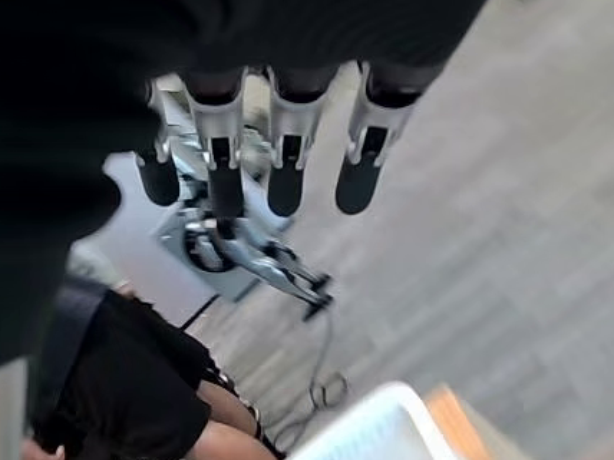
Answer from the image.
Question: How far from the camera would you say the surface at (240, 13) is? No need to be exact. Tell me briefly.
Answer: Looks like 7 cm.

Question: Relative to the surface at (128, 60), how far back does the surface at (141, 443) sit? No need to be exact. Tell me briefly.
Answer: About 89 cm further away.

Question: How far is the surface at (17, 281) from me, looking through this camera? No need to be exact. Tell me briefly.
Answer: 5 cm or so.

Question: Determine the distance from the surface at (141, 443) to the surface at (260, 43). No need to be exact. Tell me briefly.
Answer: About 108 cm apart.

